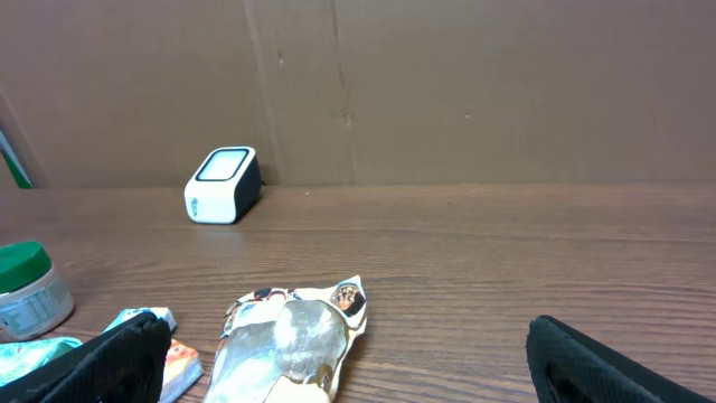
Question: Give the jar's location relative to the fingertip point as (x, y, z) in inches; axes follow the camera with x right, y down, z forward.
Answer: (-12.8, 2.6, 10.7)

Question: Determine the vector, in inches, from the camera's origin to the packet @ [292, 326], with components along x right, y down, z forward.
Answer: (-2.0, 4.1, 11.9)

